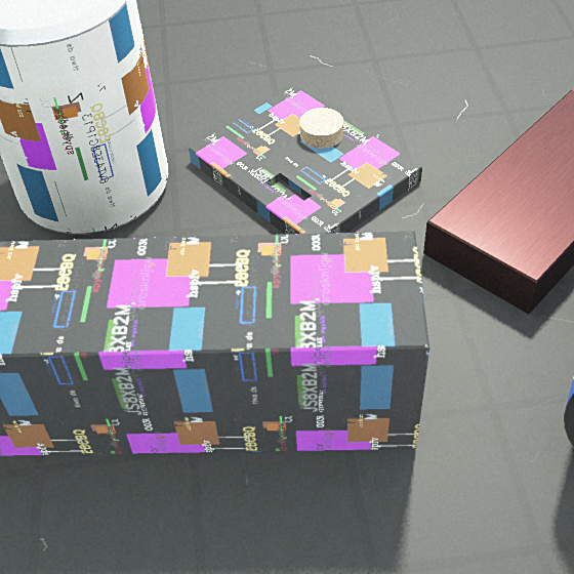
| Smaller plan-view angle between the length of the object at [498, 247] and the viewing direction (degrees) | 45 |
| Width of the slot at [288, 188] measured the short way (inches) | 0.4 |
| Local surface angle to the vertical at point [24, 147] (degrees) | 0 |
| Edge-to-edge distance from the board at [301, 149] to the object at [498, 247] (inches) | 1.2 |
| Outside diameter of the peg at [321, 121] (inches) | 0.8 |
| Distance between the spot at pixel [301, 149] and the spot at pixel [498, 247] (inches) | 4.6 |
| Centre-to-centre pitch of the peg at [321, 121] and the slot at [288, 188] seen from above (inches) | 1.7 |
